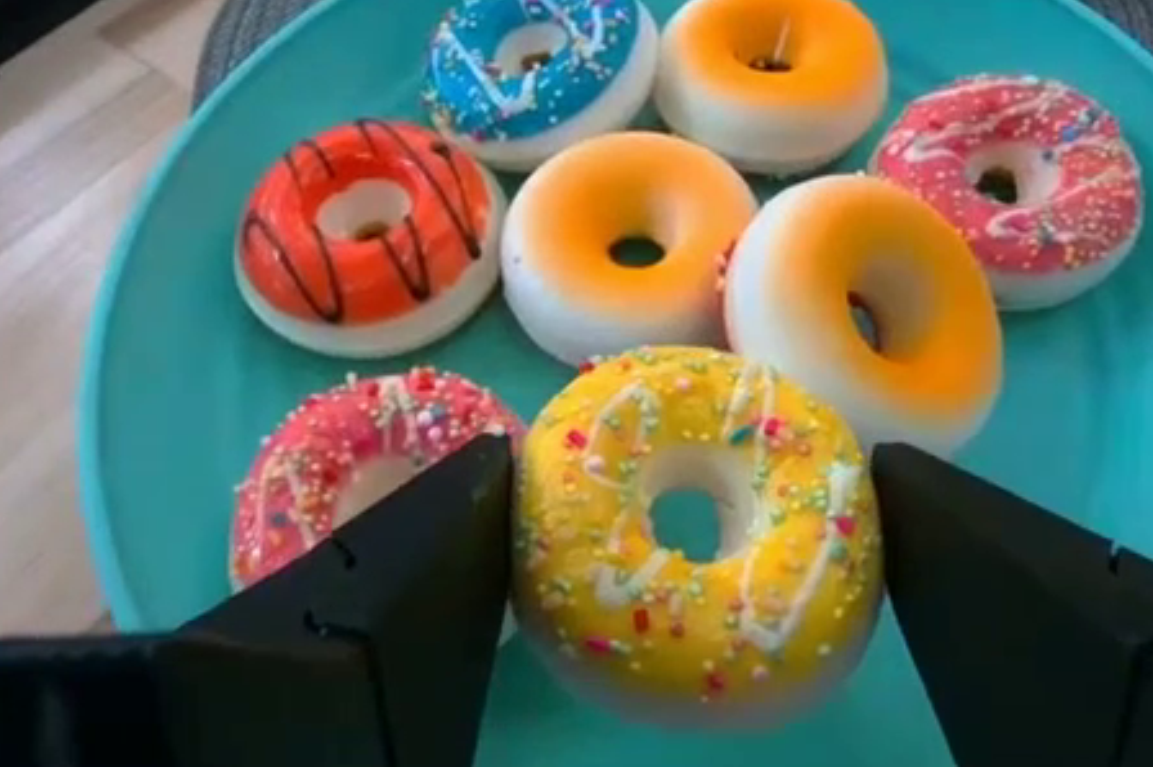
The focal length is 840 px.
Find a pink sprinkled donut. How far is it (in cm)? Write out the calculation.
Pixel: (999, 145)
Edge pixels: (941, 90), (1112, 269)
Size in pixels = sqrt((1112 - 941)^2 + (269 - 90)^2) = 248 px
Real size: about 4.5 cm
Depth = focal length * real size / size in pixels = 840 * 4.5 / 248 = 15.2 cm
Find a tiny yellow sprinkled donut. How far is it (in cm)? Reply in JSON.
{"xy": [714, 642], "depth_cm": 8.6}
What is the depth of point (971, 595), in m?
0.08
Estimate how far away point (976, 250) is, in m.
0.14
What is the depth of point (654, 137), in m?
0.16
